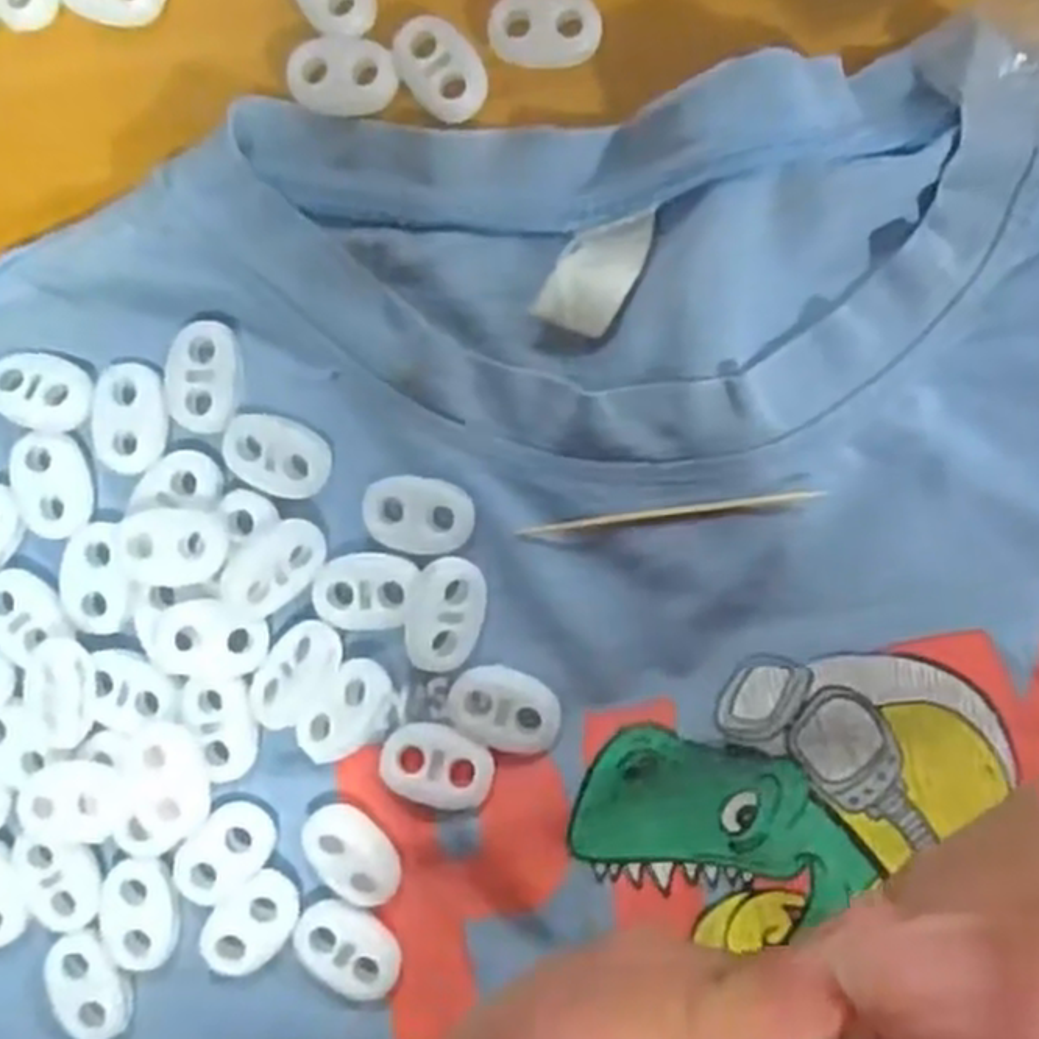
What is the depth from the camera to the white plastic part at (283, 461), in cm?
21.7
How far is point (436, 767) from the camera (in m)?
0.211
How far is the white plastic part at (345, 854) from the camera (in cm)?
21.4
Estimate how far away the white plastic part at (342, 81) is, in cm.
21.8
